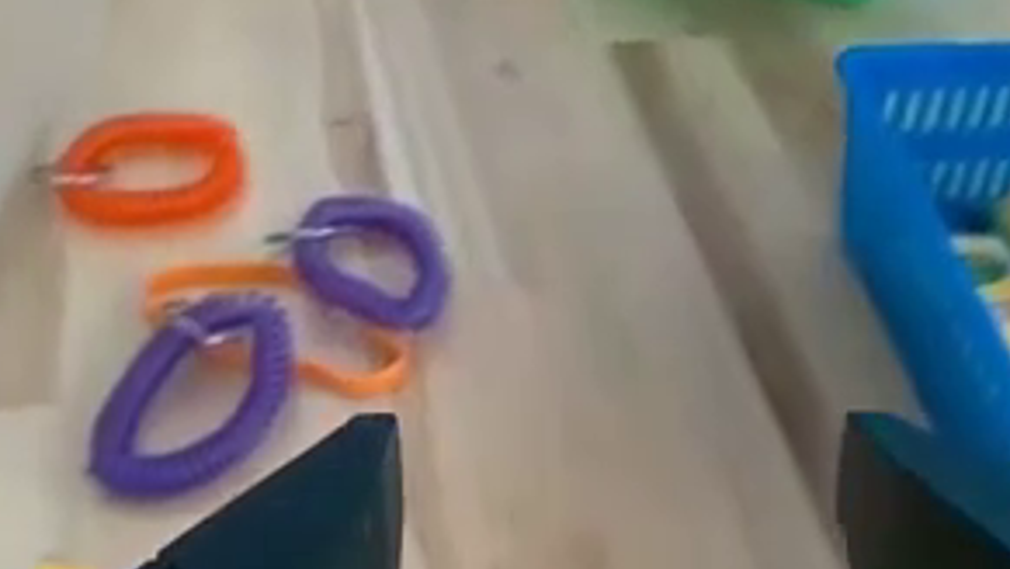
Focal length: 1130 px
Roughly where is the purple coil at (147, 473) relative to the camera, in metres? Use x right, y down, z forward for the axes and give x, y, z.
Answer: (-0.092, 0.051, 0.265)
